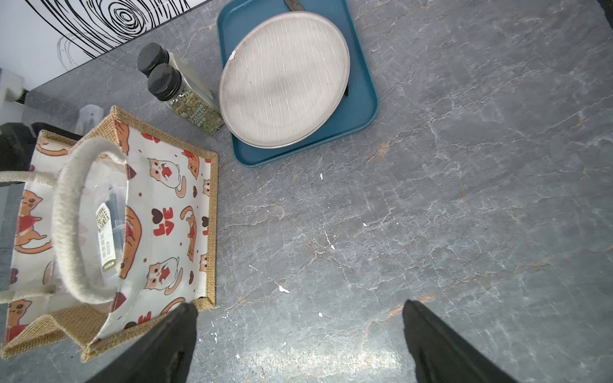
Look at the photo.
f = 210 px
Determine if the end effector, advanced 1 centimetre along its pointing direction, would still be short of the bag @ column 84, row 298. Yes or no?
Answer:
yes
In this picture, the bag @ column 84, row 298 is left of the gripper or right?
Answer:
left
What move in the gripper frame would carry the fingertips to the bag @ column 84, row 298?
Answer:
13.7 cm to the left, 2.9 cm down, 2.9 cm forward
